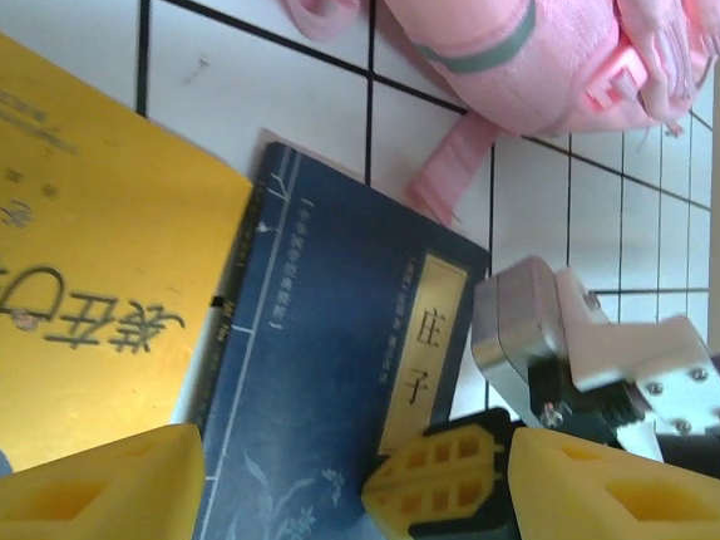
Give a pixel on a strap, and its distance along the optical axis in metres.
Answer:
(454, 170), 0.264 metres

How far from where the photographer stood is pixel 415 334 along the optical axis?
0.233 metres

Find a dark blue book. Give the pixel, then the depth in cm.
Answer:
(325,343), 19.6 cm

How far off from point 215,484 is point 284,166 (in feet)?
0.369

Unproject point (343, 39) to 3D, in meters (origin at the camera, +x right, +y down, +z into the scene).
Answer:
(-0.007, -0.098, 0.210)

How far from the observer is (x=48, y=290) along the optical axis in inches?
4.97

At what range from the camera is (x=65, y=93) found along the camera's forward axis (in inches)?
5.07

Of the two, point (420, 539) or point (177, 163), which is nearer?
point (177, 163)

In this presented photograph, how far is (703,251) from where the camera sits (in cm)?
60.6

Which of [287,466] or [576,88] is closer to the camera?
[287,466]

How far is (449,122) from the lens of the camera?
0.858 ft

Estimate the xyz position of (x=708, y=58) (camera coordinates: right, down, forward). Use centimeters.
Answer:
(19.8, -12.0, 28.4)

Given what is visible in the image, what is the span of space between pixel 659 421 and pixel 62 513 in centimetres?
15.4

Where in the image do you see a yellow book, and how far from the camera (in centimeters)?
(63, 279), 12.9 centimeters

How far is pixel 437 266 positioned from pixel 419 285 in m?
0.016

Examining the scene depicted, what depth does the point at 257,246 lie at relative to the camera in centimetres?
17.4

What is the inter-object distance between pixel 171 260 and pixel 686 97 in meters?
0.281

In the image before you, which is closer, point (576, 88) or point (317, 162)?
point (317, 162)

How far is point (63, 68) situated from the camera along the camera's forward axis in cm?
13.7

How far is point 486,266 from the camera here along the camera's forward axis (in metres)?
0.274
